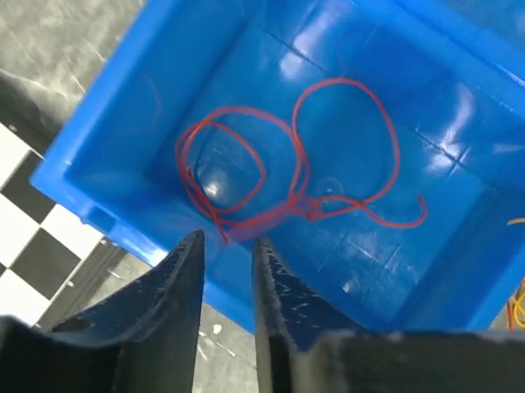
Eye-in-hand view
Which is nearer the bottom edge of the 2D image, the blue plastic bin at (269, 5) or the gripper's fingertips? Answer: the gripper's fingertips
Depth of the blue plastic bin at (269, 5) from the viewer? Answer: about 25.3 centimetres
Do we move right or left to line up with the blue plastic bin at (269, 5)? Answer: right
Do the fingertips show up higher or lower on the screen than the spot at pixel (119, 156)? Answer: lower
